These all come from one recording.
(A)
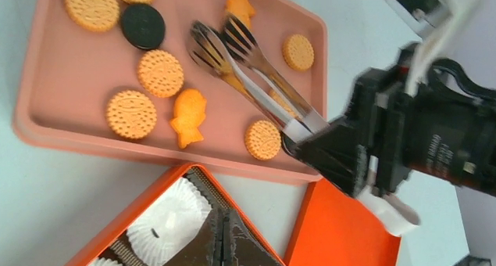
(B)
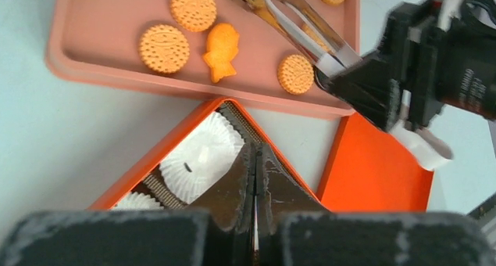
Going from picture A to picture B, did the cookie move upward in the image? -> Yes
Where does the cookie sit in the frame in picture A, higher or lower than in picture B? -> Lower
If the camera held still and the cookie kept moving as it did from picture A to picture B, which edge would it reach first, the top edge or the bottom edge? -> The top edge
